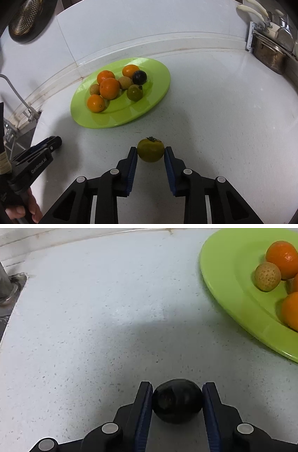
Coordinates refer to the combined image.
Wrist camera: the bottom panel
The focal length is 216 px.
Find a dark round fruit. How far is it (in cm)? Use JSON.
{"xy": [176, 400], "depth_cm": 10.4}
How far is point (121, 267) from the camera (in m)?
0.21
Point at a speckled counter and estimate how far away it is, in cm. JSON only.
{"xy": [109, 323], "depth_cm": 16.7}
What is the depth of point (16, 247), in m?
0.23
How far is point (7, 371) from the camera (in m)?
0.14
